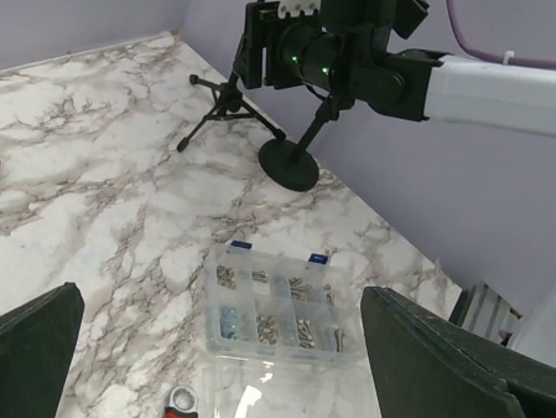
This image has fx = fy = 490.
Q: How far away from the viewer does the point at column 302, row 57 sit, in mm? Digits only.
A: 539
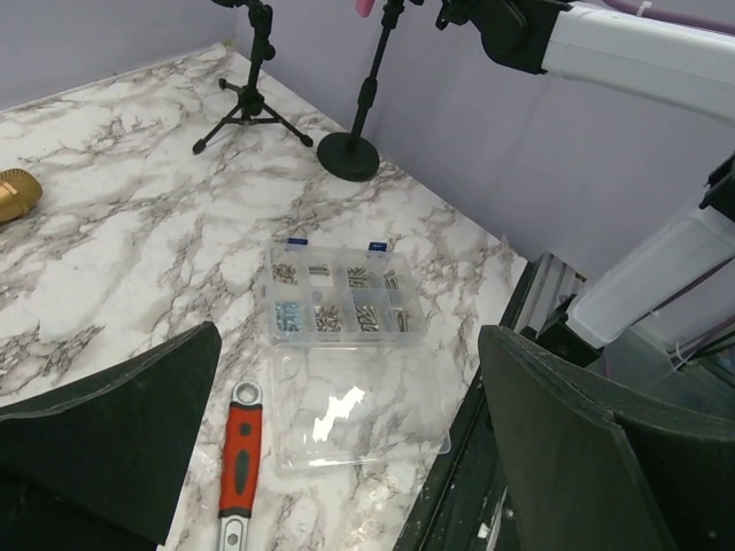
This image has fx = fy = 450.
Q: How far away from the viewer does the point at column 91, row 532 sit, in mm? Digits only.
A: 80
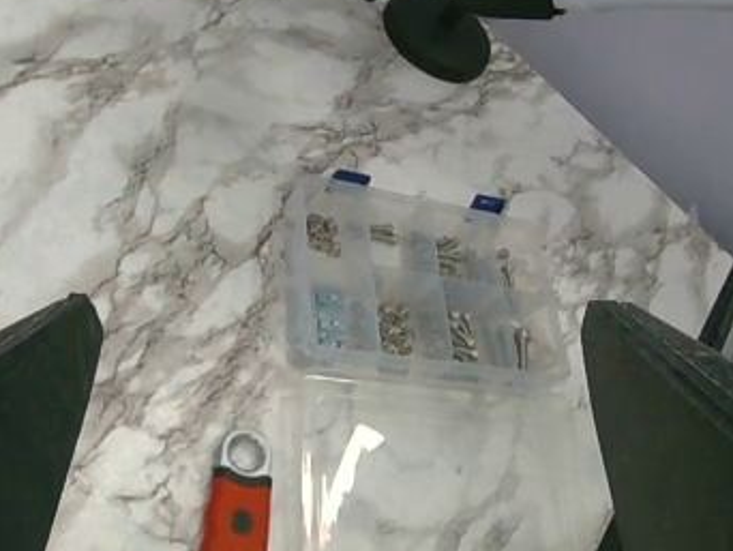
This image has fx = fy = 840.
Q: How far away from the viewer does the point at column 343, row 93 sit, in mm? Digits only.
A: 685
